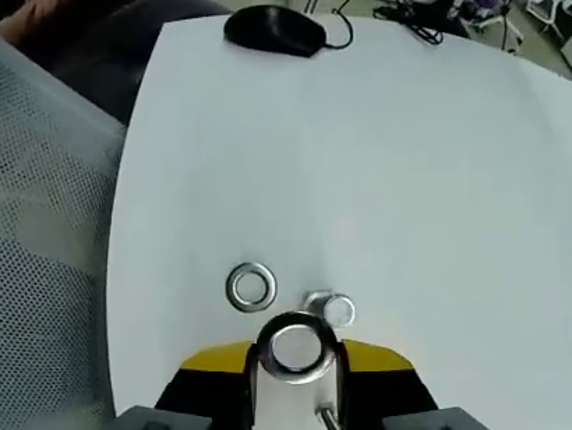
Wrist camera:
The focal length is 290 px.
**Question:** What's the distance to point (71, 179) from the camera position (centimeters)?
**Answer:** About 20 centimeters.

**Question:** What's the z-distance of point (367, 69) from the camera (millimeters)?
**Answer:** About 283 millimeters from the camera.

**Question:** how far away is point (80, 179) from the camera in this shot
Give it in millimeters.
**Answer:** 213 millimeters from the camera.

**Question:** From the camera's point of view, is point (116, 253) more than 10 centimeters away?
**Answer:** yes

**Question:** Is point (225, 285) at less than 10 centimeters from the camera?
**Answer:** no

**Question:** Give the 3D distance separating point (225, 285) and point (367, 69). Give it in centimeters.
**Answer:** Around 26 centimeters, point to point.

